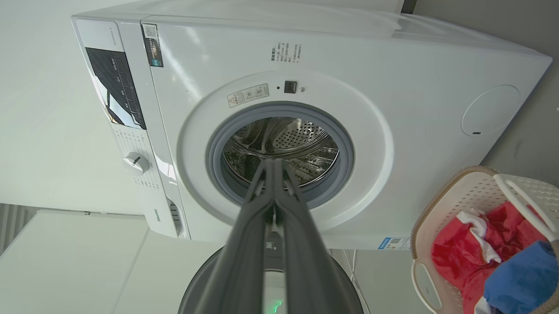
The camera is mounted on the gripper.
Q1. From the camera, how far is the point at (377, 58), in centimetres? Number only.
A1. 38.5

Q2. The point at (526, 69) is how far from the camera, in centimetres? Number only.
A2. 40.6

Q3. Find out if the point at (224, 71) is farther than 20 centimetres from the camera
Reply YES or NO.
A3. YES.

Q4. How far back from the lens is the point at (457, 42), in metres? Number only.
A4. 0.383

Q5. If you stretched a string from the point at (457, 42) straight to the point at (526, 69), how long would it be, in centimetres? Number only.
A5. 15.2

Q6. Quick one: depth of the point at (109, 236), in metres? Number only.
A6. 1.407

